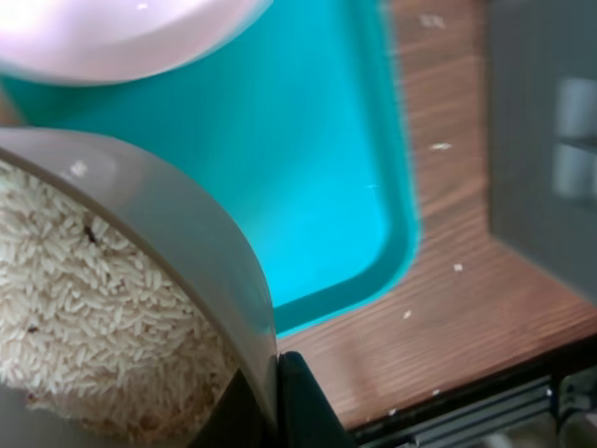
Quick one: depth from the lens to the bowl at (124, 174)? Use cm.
8.2 centimetres
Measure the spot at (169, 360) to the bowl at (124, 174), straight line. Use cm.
6.8 centimetres
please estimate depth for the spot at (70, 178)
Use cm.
6.4 centimetres
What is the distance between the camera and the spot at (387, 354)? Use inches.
12.8 inches
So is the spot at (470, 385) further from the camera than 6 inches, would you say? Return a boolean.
true
